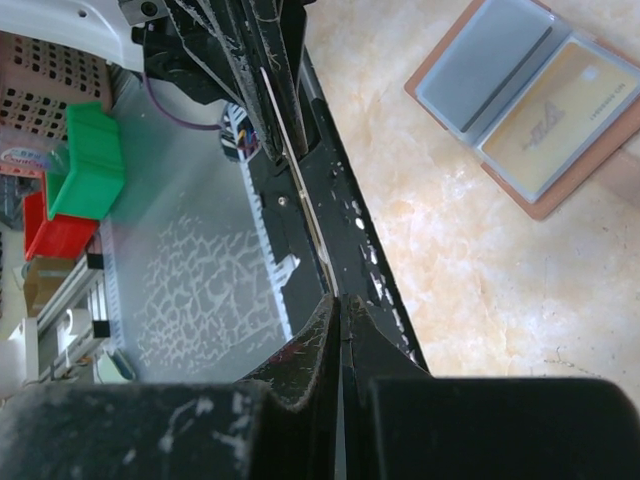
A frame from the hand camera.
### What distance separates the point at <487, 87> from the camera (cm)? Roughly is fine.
Estimated at 29 cm.

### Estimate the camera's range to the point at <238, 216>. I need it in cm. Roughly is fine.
The depth is 50 cm.

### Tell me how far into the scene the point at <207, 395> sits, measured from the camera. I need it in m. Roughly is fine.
The depth is 0.03 m.

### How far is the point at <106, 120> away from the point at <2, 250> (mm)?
I get 4681 mm.

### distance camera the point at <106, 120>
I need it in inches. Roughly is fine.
Somewhere near 30 in.

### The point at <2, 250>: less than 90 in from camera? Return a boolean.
false

